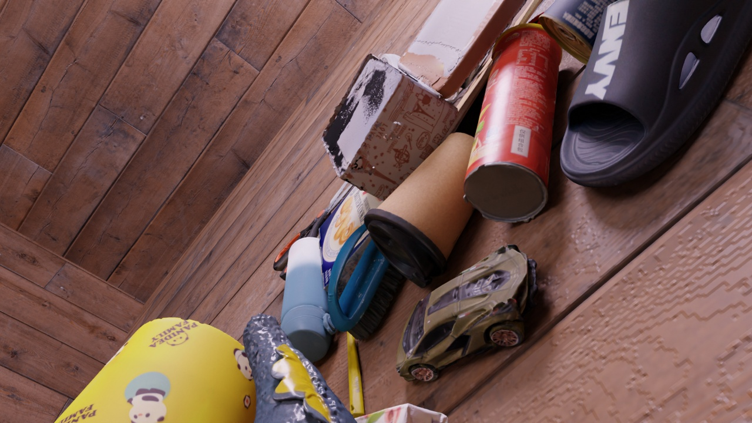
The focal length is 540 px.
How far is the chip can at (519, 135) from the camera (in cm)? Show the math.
Opposite edges: (523, 23), (503, 222)
True size across the view: about 18.7 cm
Size in the image = sqrt((523 - 503)^2 + (222 - 23)^2) = 200 px
Distance = focal length * true size / size in the image = 540 * 18.7 / 200 = 50.5 cm
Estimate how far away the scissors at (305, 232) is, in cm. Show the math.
Opposite edges: (344, 182), (277, 271)
True size across the view: about 18.2 cm
Size in the image = sqrt((344 - 277)^2 + (271 - 182)^2) = 111 px
Distance = focal length * true size / size in the image = 540 * 18.2 / 111 = 88.5 cm
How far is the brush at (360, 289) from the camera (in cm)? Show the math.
Opposite edges: (378, 248), (336, 330)
True size across the view: about 9.9 cm
Size in the image = sqrt((378 - 336)^2 + (330 - 248)^2) = 92 px
Distance = focal length * true size / size in the image = 540 * 9.9 / 92 = 58.1 cm
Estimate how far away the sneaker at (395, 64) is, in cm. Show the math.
Opposite edges: (383, 53), (453, 131)
True size across the view: about 15.3 cm
Size in the image = sqrt((453 - 383)^2 + (131 - 53)^2) = 105 px
Distance = focal length * true size / size in the image = 540 * 15.3 / 105 = 78.7 cm
